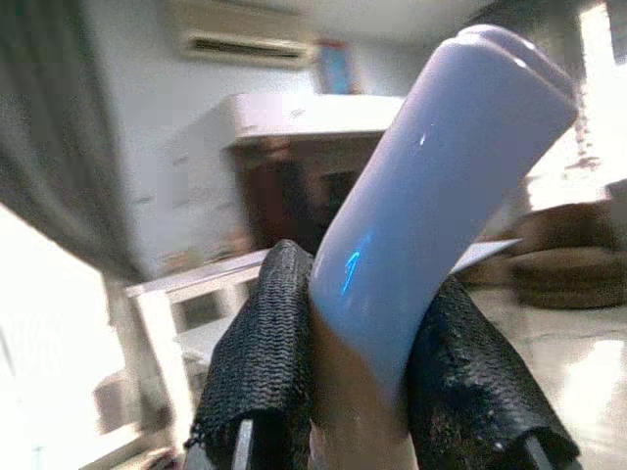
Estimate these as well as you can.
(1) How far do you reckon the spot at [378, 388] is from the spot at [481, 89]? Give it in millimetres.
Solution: 53 mm
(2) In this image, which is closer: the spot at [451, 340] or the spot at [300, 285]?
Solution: the spot at [451, 340]
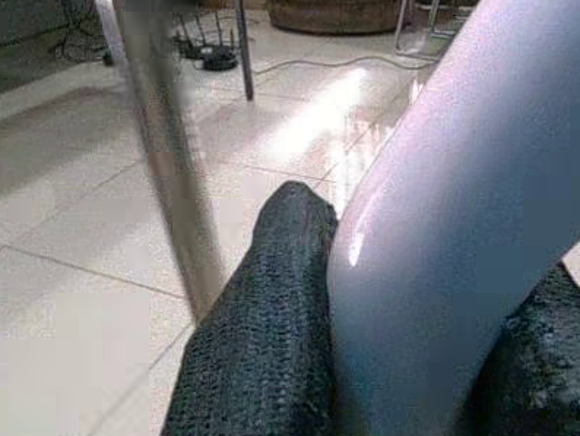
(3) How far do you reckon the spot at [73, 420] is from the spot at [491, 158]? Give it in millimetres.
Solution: 919 mm
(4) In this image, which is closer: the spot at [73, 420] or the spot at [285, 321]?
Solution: the spot at [285, 321]
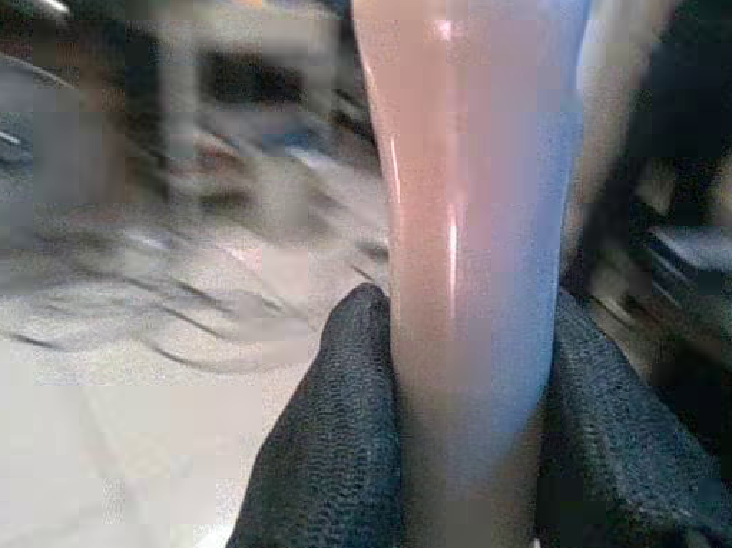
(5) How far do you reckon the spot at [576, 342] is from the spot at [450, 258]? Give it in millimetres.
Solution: 22 mm
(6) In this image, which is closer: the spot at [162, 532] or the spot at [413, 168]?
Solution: the spot at [413, 168]
